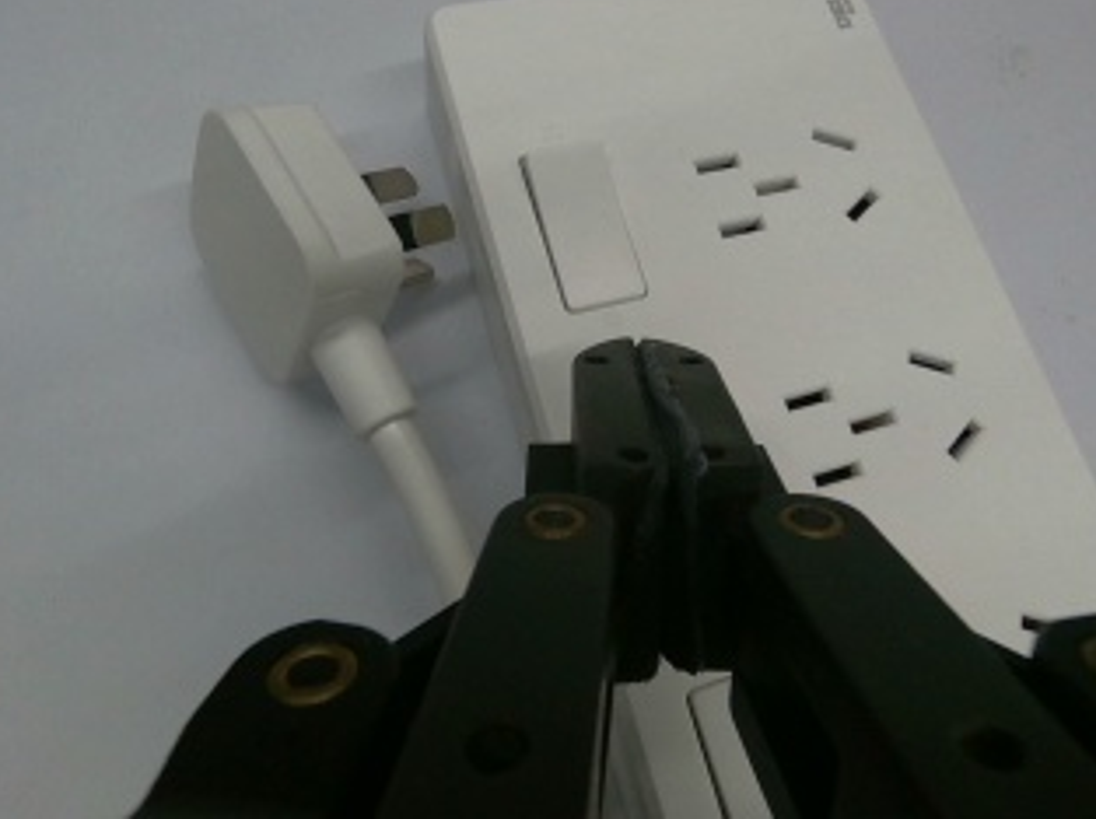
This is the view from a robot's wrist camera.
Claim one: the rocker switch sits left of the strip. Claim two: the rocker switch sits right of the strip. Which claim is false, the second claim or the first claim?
the second claim
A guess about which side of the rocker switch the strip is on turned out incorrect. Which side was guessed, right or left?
left
